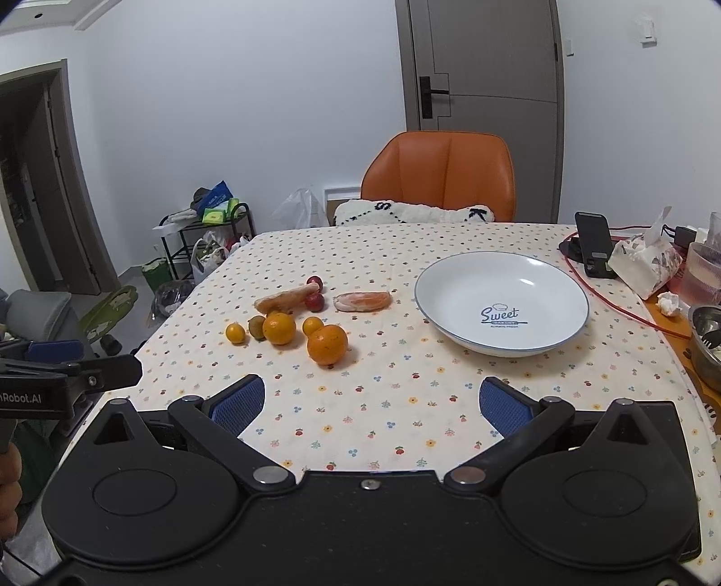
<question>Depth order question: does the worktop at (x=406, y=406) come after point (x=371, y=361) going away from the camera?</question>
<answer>No</answer>
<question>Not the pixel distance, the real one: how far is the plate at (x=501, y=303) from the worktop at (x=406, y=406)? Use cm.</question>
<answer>19.3 cm</answer>
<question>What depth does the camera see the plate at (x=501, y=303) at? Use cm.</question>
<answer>39.8 cm</answer>
